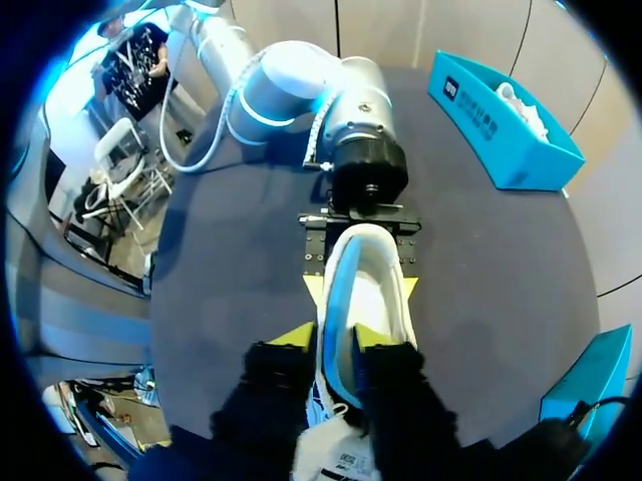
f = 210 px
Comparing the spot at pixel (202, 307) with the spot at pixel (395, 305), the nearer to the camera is the spot at pixel (395, 305).
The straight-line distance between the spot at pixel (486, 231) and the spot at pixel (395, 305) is 239mm.
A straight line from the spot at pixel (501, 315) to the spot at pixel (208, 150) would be 624mm long.
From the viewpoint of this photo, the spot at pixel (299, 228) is 285mm away.
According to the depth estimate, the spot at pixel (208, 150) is 372mm from the camera.
